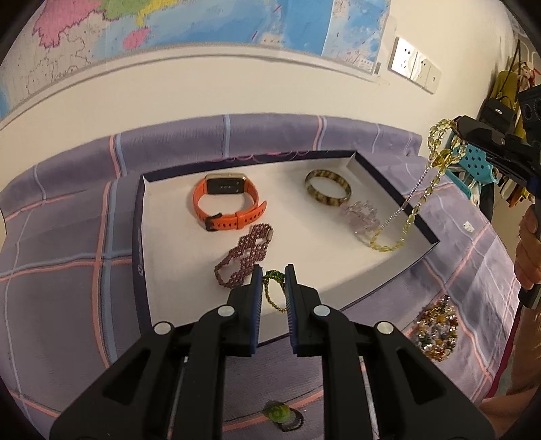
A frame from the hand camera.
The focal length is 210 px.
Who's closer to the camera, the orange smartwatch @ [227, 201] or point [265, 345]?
point [265, 345]

